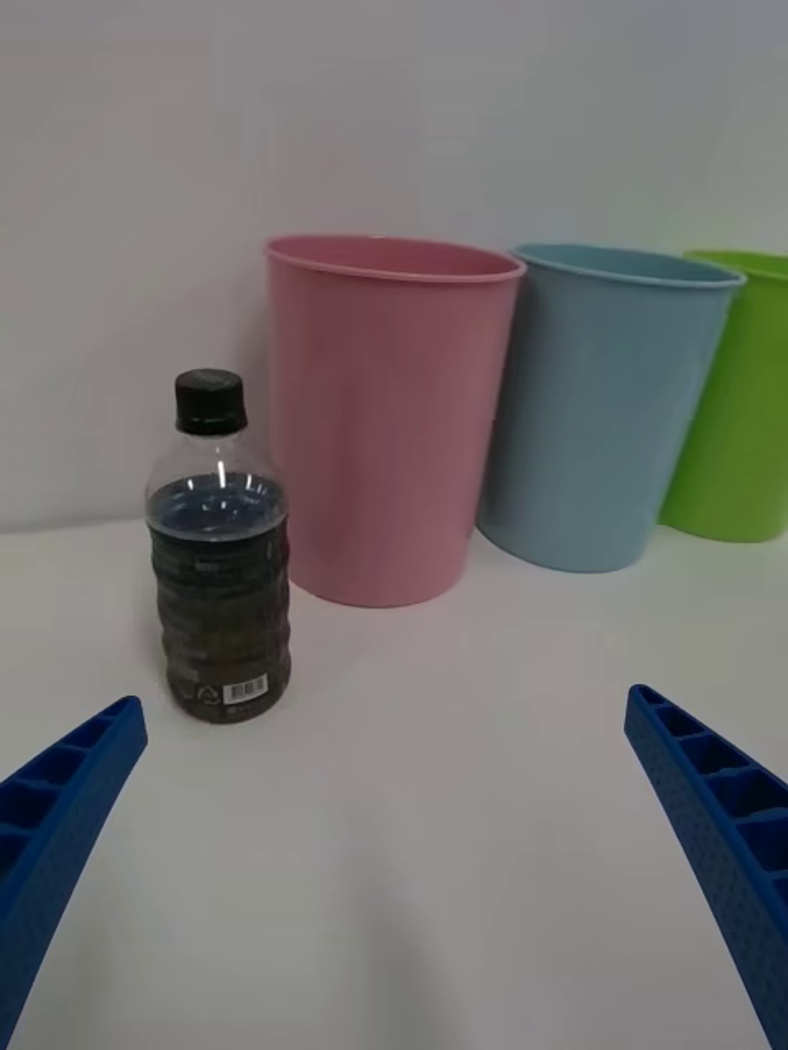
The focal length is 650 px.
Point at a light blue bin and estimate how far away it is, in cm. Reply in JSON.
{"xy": [600, 388], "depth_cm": 41.9}
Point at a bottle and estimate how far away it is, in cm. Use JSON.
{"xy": [217, 530], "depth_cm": 29.0}
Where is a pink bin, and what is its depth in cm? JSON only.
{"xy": [384, 388], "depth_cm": 36.0}
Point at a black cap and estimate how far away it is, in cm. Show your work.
Location: (206, 402)
Opposite edges: (178, 402), (243, 402)
Apparent span = 243 - 178 = 65 px
Physical span ~ 2.8 cm
Distance = focal length * physical span / apparent span = 650 * 2.8 / 65 = 28.0 cm
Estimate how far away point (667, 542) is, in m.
0.547
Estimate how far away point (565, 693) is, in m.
0.378
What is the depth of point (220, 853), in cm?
27.6
